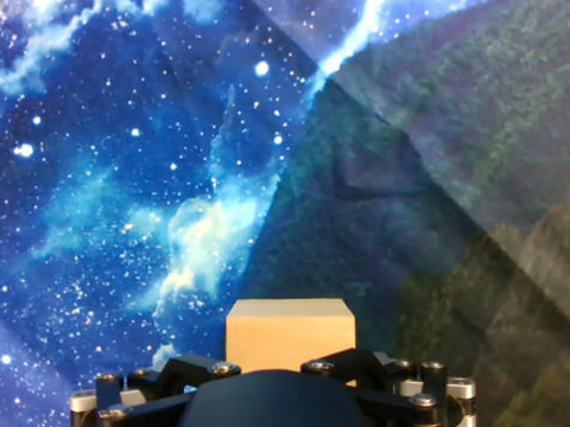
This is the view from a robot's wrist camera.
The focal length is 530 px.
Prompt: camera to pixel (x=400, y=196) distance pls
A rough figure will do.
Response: 31 cm

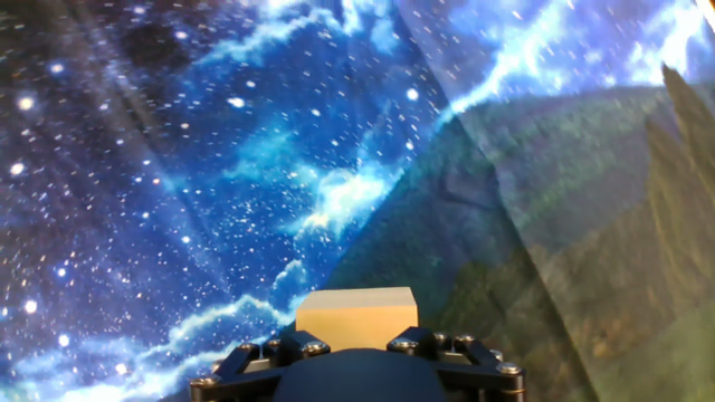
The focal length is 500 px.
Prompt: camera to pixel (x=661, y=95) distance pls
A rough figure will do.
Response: 40 cm

